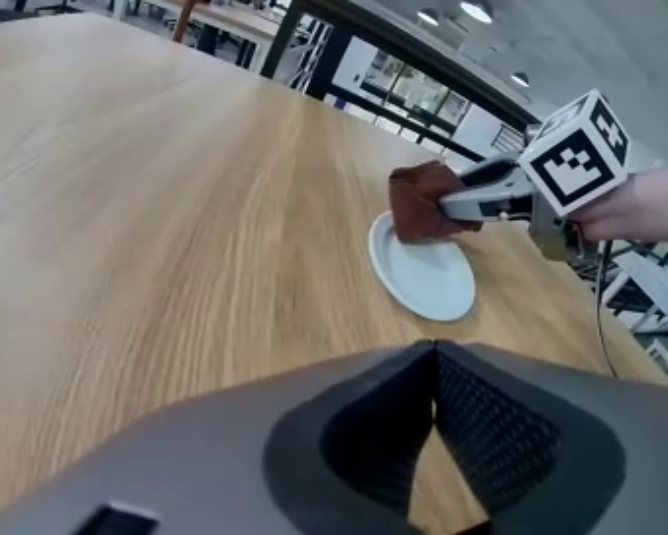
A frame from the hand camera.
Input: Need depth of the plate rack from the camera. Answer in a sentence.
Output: I don't see a plate rack.
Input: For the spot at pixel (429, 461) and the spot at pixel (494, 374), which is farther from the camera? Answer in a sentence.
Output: The spot at pixel (429, 461) is the more distant one.
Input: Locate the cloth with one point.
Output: (423, 207)
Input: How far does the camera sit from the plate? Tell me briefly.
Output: Roughly 304 mm.
